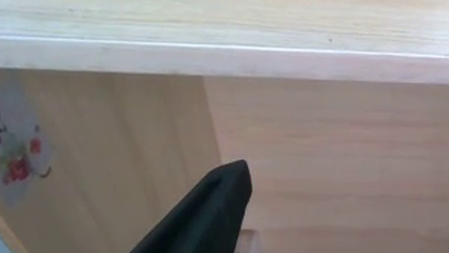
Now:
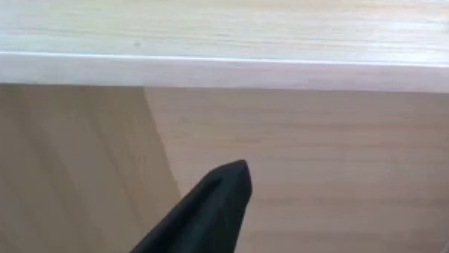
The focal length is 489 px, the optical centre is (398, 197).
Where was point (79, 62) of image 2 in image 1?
[254, 58]
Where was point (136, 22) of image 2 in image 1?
[299, 19]
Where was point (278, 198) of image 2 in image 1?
[325, 194]
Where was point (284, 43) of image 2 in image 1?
out of view
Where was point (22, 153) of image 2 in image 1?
[116, 146]
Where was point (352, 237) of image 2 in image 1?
[393, 233]
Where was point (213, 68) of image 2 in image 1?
[383, 66]
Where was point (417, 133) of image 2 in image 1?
out of view
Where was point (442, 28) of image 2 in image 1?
out of view
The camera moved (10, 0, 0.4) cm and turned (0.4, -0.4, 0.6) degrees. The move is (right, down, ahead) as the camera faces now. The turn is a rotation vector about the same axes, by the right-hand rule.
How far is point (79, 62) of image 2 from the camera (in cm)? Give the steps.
Match in image 1: (254, 58)
Lens distortion: small
Corrected for the turn = (254, 58) rotated by (-0.4, 0.4, -0.6) degrees = (257, 63)
Disparity in x = 257 - 79 = 178 px
Pixels from centre = 257 - 398 = -141 px
Depth = (focal length * move right - pixels from centre * move ahead) / disparity = (489 * 10 - (-141) * 0.4) / 178 = (4890 - (-56.4)) / 178 = 4946.4 / 178 = 27.8 cm
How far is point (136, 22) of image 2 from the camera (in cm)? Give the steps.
Match in image 1: (299, 19)
Lens distortion: small
Corrected for the turn = (299, 19) rotated by (-0.4, 0.4, -0.6) degrees = (301, 24)
Disparity in x = 301 - 136 = 165 px
Pixels from centre = 301 - 398 = -97 px
Depth = (focal length * move right - pixels from centre * move ahead) / disparity = (489 * 10 - (-97) * 0.4) / 165 = (4890 - (-38.8)) / 165 = 4928.8 / 165 = 29.9 cm
